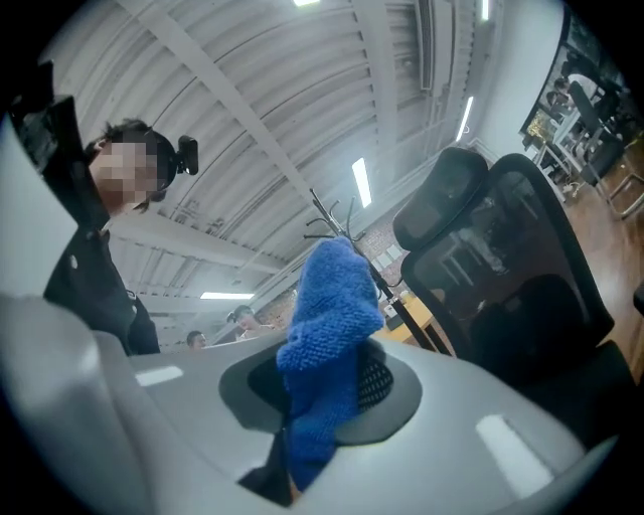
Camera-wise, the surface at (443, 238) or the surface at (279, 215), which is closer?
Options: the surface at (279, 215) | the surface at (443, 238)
the surface at (443, 238)
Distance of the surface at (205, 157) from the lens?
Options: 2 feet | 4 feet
4 feet
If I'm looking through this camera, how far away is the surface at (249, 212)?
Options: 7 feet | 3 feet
7 feet
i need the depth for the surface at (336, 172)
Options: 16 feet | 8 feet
8 feet
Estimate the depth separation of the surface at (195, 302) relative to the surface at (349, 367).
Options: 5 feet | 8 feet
8 feet
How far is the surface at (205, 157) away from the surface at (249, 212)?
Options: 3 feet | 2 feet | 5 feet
3 feet
